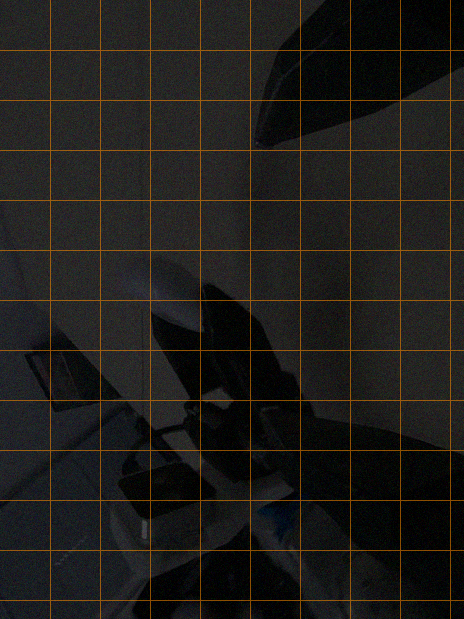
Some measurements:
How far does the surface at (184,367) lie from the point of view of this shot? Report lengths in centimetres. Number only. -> 22.2
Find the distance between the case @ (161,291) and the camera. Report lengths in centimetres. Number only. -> 16.3
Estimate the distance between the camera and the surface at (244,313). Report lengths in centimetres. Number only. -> 16.9
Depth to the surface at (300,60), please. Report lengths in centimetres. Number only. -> 7.0
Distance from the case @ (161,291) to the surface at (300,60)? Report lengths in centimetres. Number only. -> 11.0
